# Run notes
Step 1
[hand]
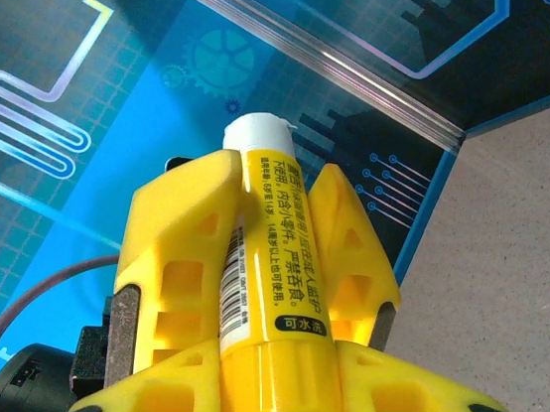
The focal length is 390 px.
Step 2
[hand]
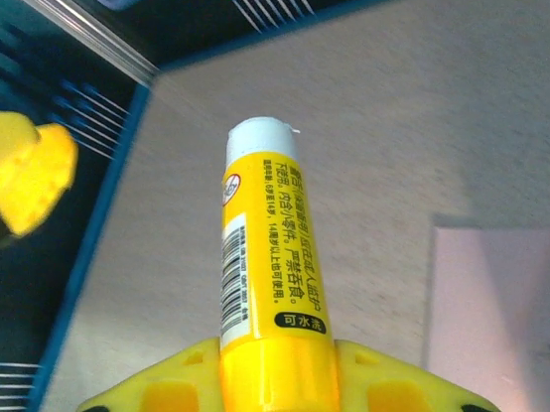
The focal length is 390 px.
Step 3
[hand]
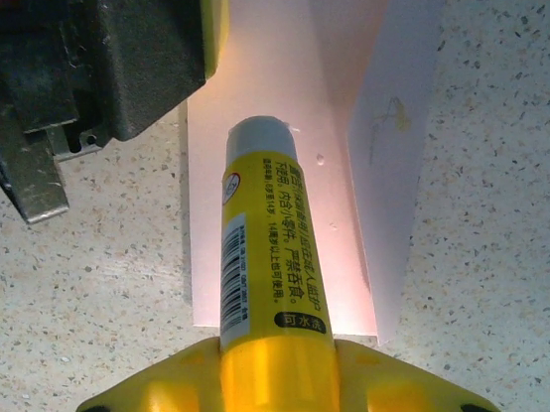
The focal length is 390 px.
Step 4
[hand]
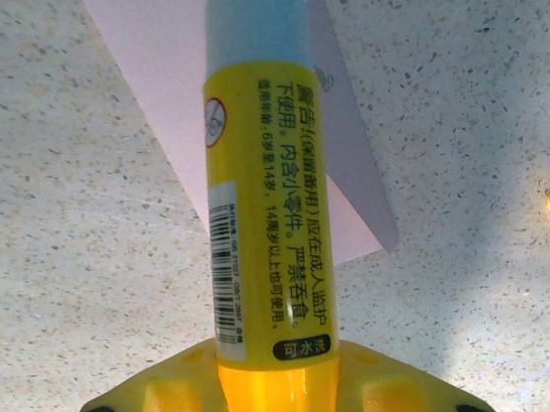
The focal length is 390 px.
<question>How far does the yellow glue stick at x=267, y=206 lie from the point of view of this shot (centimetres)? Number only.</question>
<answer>7.2</answer>
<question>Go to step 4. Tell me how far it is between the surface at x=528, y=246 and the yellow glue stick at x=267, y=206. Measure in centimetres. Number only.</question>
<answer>24.5</answer>
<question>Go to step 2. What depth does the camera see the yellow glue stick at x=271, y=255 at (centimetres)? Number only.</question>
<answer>8.7</answer>
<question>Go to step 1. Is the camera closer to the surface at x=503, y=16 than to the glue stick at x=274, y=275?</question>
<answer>No.</answer>
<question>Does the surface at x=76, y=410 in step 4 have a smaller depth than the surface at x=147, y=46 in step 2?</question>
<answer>Yes.</answer>
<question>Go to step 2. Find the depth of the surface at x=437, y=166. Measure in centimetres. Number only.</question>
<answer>40.3</answer>
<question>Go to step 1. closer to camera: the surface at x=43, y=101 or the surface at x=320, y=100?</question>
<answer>surface at x=43, y=101</answer>
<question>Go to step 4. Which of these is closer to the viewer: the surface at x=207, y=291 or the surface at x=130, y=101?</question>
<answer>surface at x=130, y=101</answer>
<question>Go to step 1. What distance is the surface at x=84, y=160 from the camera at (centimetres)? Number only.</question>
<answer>68.8</answer>
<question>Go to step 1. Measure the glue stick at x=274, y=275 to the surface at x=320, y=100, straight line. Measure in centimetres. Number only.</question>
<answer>74.6</answer>
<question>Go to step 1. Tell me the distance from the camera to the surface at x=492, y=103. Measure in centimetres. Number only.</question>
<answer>68.9</answer>
